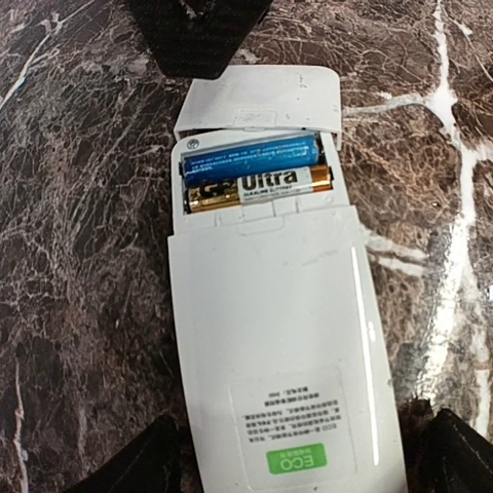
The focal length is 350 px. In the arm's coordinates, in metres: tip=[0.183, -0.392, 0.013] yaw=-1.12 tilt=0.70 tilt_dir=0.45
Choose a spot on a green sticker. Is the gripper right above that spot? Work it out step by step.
Green sticker: at (304, 457)
Spot straight below the gripper: (305, 434)
Offset right in the image ≈ 0.000 m
Offset up in the image ≈ -0.003 m
Image right, in the arm's axes = (cos(yaw), sin(yaw)) = (cos(-1.12), sin(-1.12)) = (0.436, -0.900)
Image up, in the arm's axes = (-sin(yaw), cos(yaw)) = (0.900, 0.436)
Move = offset right × image right + offset up × image up = 0.000 × (0.436, -0.900) + (-0.003) × (0.900, 0.436) = (-0.003, -0.001) m
New position = tip + move = (0.183, -0.392) + (-0.003, -0.001) = (0.180, -0.393) m
Distance to move = √((-0.003)² + (-0.001)²) = 0.003 m
Lined up (within 0.02 m)? 0.003 < 0.02, so yes
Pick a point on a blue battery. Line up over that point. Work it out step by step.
Blue battery: at (248, 159)
Spot straight below the gripper: (305, 434)
Offset right in the image ≈ -0.015 m
Offset up in the image ≈ 0.081 m
Image right, in the arm's axes = (cos(yaw), sin(yaw)) = (cos(-1.12), sin(-1.12)) = (0.436, -0.900)
Image up, in the arm's axes = (-sin(yaw), cos(yaw)) = (0.900, 0.436)
Move = offset right × image right + offset up × image up = -0.015 × (0.436, -0.900) + 0.081 × (0.900, 0.436) = (0.066, 0.049) m
New position = tip + move = (0.183, -0.392) + (0.066, 0.049) = (0.249, -0.343) m
Distance to move = √(0.066² + 0.049²) = 0.082 m
Lined up to begin with (within 0.02 m)? 0.082 ≥ 0.02, so no
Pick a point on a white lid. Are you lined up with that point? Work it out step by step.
White lid: at (252, 97)
Spot straight below the gripper: (305, 434)
Offset right in the image ≈ -0.015 m
Offset up in the image ≈ 0.106 m
Image right, in the arm's axes = (cos(yaw), sin(yaw)) = (cos(-1.12), sin(-1.12)) = (0.436, -0.900)
Image up, in the arm's axes = (-sin(yaw), cos(yaw)) = (0.900, 0.436)
Move = offset right × image right + offset up × image up = -0.015 × (0.436, -0.900) + 0.106 × (0.900, 0.436) = (0.089, 0.060) m
New position = tip + move = (0.183, -0.392) + (0.089, 0.060) = (0.272, -0.332) m
Distance to move = √(0.089² + 0.060²) = 0.107 m
Lined up (within 0.02 m)? 0.107 ≥ 0.02, so no
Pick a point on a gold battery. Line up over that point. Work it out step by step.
Gold battery: at (277, 184)
Spot straight below the gripper: (305, 434)
Offset right in the image ≈ -0.006 m
Offset up in the image ≈ 0.072 m
Image right, in the arm's axes = (cos(yaw), sin(yaw)) = (cos(-1.12), sin(-1.12)) = (0.436, -0.900)
Image up, in the arm's axes = (-sin(yaw), cos(yaw)) = (0.900, 0.436)
Move = offset right × image right + offset up × image up = -0.006 × (0.436, -0.900) + 0.072 × (0.900, 0.436) = (0.062, 0.037) m
New position = tip + move = (0.183, -0.392) + (0.062, 0.037) = (0.245, -0.355) m
Distance to move = √(0.062² + 0.037²) = 0.072 m
Lined up to begin with (within 0.02 m)? 0.072 ≥ 0.02, so no
